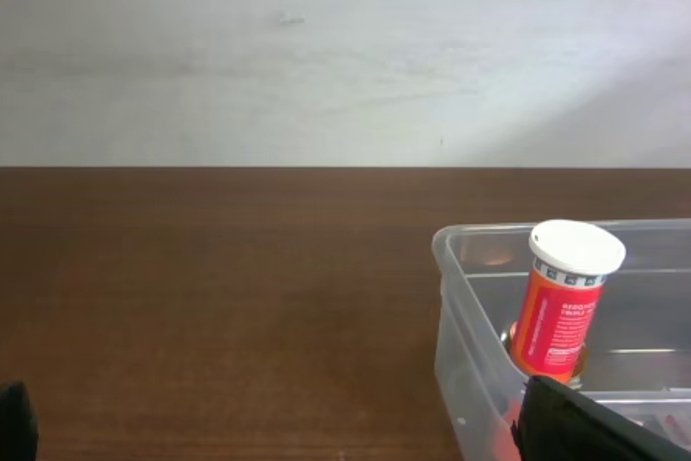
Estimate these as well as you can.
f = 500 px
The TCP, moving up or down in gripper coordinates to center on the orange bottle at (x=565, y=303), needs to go 4 cm down.
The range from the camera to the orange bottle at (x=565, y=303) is 20 cm.
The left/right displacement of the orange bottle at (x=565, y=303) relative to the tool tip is 12 cm to the right.
